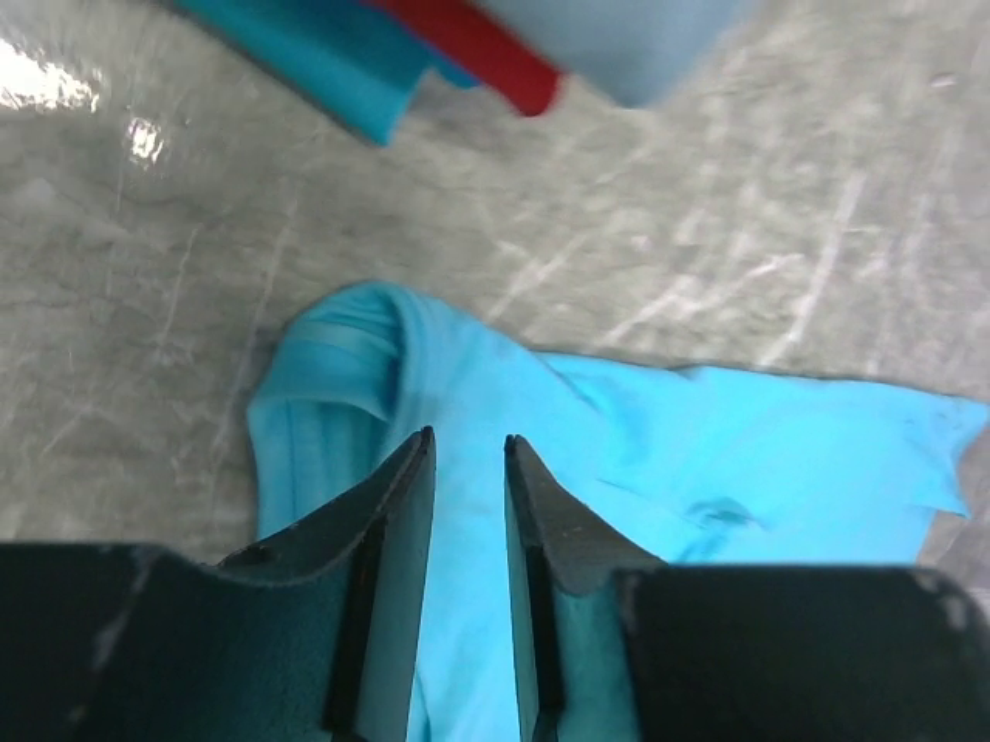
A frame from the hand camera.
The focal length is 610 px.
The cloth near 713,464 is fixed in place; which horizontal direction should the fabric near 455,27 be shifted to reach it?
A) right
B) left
A
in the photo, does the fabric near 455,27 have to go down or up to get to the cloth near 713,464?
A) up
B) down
B
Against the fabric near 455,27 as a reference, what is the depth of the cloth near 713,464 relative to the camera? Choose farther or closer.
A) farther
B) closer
A
